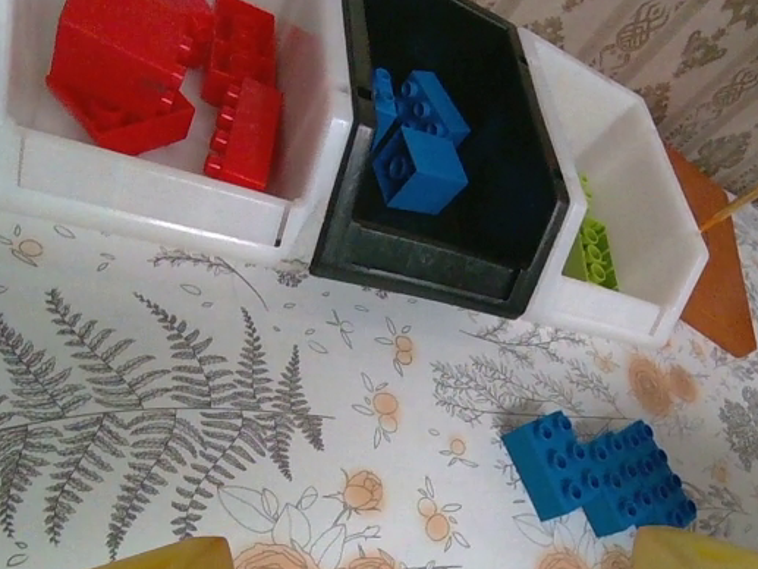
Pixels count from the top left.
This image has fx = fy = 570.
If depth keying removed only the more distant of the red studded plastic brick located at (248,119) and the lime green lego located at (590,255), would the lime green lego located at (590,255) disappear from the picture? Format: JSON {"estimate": "yes"}
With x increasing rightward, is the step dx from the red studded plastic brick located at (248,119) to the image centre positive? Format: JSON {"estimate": "yes"}
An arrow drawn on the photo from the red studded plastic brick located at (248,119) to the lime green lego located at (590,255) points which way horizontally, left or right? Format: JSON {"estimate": "right"}
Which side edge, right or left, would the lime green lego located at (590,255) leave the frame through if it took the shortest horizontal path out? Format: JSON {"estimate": "right"}
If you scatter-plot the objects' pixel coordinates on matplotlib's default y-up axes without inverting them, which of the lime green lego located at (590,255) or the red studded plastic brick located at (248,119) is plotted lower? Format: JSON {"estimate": "the red studded plastic brick"}
